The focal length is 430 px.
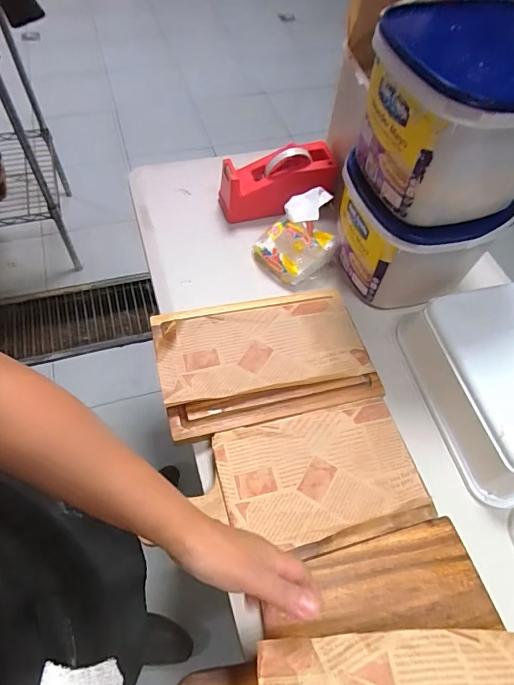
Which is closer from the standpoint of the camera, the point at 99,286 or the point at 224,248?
the point at 224,248

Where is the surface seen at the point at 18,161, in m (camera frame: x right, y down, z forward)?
(-0.938, -0.711, 1.693)

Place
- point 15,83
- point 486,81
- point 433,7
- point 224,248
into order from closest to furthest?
point 486,81, point 433,7, point 224,248, point 15,83

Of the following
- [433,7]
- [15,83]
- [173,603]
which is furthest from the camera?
[15,83]

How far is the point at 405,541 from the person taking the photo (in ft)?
1.661

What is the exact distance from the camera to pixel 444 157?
48.6 centimetres

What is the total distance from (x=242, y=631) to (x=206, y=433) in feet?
0.730

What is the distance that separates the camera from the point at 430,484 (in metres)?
0.560

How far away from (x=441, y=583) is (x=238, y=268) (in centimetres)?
56.0

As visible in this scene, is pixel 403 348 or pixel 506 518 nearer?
pixel 506 518

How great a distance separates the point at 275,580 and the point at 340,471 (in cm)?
23.8

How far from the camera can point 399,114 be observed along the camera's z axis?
49.9 centimetres

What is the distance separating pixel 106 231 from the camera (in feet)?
6.091

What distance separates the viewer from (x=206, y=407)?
0.578 metres

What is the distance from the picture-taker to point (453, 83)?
17.10 inches

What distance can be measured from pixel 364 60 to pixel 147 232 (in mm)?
466

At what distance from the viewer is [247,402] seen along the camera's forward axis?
586 millimetres

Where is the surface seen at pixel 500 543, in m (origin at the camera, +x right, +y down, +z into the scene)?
(0.303, 0.249, 0.536)

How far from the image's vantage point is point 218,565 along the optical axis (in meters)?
0.329

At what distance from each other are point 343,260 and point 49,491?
0.580 m

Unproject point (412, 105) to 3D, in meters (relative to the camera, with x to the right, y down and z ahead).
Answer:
(0.172, -0.262, 0.476)

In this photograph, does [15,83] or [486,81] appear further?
[15,83]

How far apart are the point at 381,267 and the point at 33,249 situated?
1.662 metres
